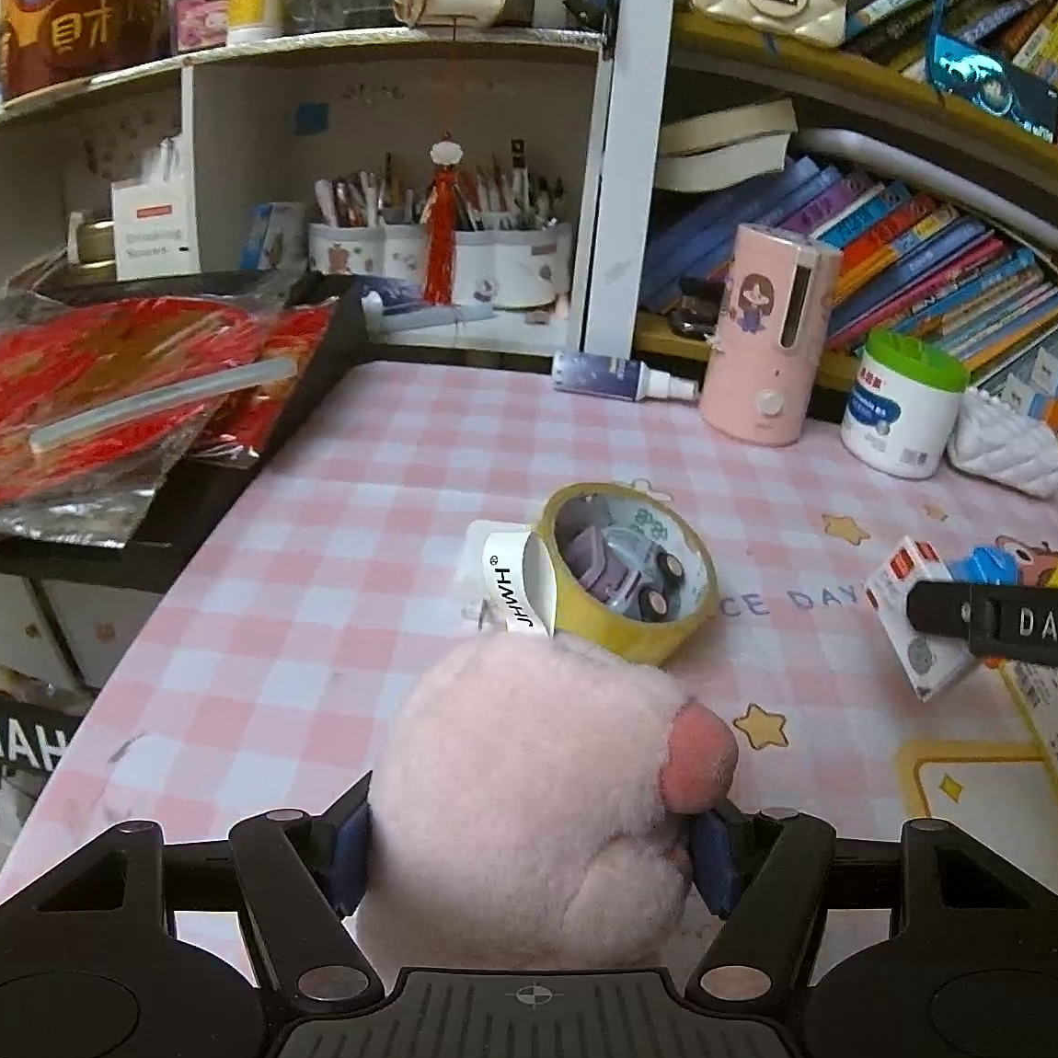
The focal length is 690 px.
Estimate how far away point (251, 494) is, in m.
0.40
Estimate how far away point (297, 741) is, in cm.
26.5
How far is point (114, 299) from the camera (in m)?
0.50
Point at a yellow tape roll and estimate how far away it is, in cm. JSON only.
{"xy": [627, 576], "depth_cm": 29.3}
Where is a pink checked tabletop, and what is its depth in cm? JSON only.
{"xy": [370, 498], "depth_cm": 40.1}
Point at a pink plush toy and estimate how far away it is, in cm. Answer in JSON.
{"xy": [535, 810], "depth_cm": 10.9}
